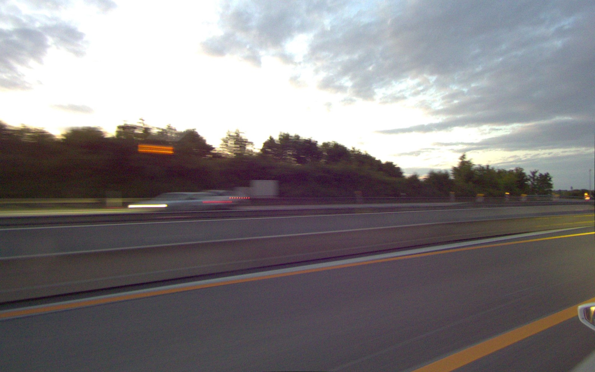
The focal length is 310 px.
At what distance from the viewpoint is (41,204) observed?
23.5 metres

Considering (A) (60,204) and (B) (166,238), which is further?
(A) (60,204)

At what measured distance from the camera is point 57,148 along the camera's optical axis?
27.0 m

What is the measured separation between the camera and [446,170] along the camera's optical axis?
54.4 m

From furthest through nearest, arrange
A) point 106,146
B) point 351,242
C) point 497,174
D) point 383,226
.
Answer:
point 497,174 → point 106,146 → point 383,226 → point 351,242

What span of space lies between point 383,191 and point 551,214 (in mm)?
31035

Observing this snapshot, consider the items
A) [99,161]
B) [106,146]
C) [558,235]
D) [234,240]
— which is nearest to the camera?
[234,240]

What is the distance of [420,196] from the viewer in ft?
155

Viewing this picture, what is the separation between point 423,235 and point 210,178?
2708cm

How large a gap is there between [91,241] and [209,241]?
189 cm

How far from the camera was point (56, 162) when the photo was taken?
84.9 feet

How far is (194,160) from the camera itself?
1243 inches

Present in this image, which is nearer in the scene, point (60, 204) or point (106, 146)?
point (60, 204)

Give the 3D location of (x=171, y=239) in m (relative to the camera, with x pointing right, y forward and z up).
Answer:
(-2.33, 5.55, -0.89)

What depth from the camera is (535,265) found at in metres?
6.13

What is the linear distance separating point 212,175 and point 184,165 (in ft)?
10.2

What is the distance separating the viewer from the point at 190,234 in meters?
5.75

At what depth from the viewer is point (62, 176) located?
25802mm

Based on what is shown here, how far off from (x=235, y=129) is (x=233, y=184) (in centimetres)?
2009

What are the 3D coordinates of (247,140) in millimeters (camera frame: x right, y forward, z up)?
(-9109, 53564, 8095)

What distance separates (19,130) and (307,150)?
39.5m

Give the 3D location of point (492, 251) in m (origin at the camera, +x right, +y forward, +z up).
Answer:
(4.70, 7.43, -1.48)

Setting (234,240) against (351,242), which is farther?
(351,242)
